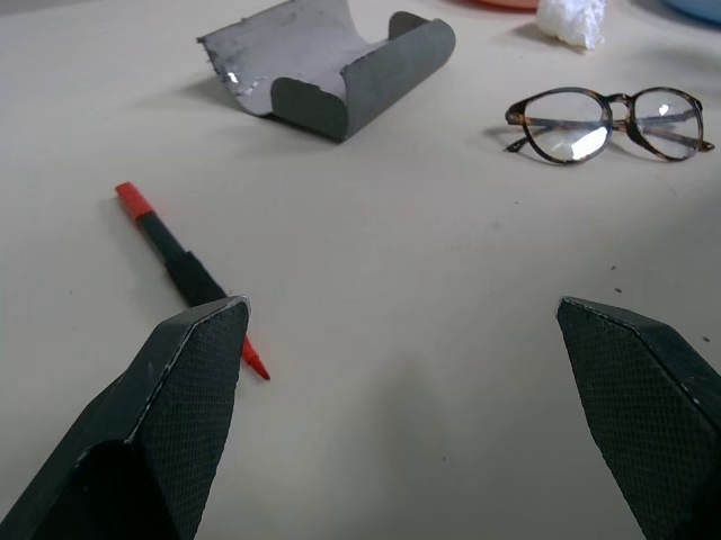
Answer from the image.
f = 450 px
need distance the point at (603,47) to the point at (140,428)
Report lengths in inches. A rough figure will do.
18 inches

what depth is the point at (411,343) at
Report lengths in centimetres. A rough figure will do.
16 centimetres

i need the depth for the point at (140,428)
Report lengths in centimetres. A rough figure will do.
6 centimetres

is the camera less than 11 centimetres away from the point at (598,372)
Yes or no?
Yes

